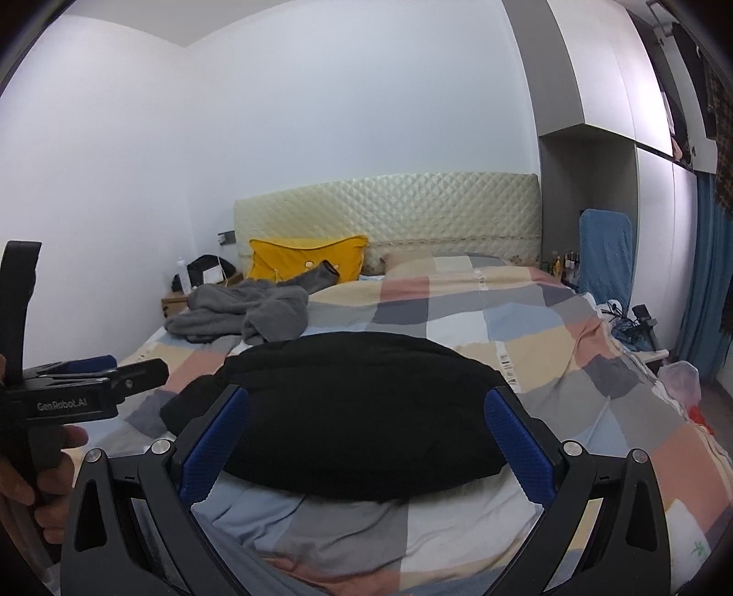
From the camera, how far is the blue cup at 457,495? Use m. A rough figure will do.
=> I can't answer that: there isn't a blue cup in the photo.
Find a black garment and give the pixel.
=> 348,403
